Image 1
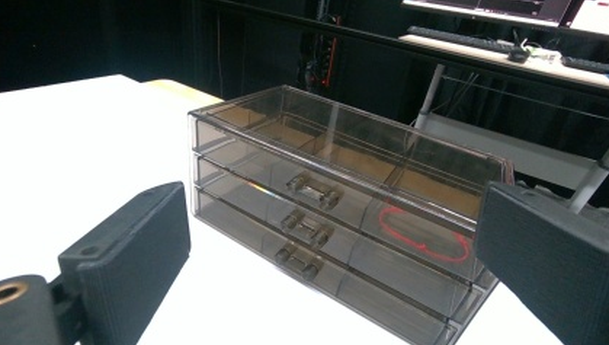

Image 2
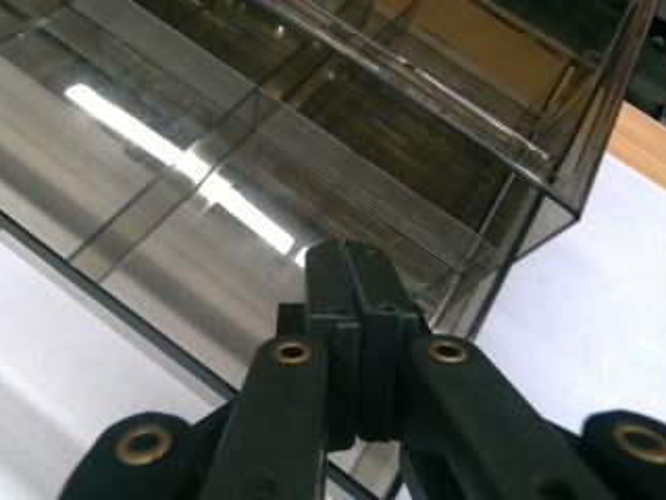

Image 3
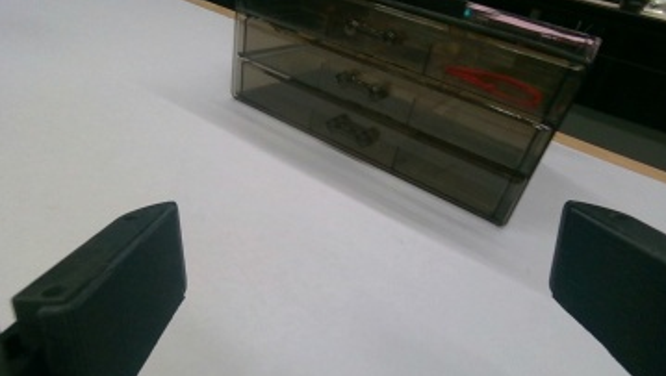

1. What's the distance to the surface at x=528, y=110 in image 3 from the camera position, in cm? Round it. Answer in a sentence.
The estimated depth of the surface at x=528, y=110 in image 3 from the camera is 22 cm.
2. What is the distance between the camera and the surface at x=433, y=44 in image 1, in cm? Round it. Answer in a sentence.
The distance from the camera to the surface at x=433, y=44 in image 1 is 118 cm.
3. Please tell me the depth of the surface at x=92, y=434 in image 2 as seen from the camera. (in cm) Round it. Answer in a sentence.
The surface at x=92, y=434 in image 2 has a depth from the camera of 14 cm.
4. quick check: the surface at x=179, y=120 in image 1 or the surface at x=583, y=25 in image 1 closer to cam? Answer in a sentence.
Of the surface at x=179, y=120 in image 1 and the surface at x=583, y=25 in image 1, the camera is closer to the surface at x=179, y=120 in image 1.
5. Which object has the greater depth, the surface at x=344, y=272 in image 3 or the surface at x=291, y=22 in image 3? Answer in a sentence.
Comparing the surface at x=291, y=22 in image 3 and the surface at x=344, y=272 in image 3, the more distant object is the surface at x=291, y=22 in image 3.
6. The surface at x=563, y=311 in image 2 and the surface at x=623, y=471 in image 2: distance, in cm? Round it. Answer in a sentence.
In the real scene, the surface at x=563, y=311 in image 2 and the surface at x=623, y=471 in image 2 are separated by 19 cm, point to point.
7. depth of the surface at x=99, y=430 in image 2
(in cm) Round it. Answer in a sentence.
The range from the camera to the surface at x=99, y=430 in image 2 is 15 cm.
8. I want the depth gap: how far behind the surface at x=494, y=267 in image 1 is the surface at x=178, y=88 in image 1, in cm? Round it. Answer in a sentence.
The depth of the surface at x=178, y=88 in image 1 exceeds that of the surface at x=494, y=267 in image 1 by 53 cm.
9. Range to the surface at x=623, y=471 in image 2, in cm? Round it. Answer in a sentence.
Along the camera's viewing axis, the surface at x=623, y=471 in image 2 is 5 cm out.
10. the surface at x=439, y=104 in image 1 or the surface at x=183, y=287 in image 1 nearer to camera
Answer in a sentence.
Of the surface at x=183, y=287 in image 1 and the surface at x=439, y=104 in image 1, the one nearer the lens is the surface at x=183, y=287 in image 1.
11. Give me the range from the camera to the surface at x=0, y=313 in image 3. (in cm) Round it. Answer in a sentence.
The surface at x=0, y=313 in image 3 appears at a camera distance of 15 cm.
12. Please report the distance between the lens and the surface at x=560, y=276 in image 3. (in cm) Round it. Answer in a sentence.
The depth of the surface at x=560, y=276 in image 3 is 9 cm.
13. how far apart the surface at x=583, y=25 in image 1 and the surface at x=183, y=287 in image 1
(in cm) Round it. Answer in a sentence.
Measured in 3D, the distance from the surface at x=583, y=25 in image 1 to the surface at x=183, y=287 in image 1 is 161 cm.
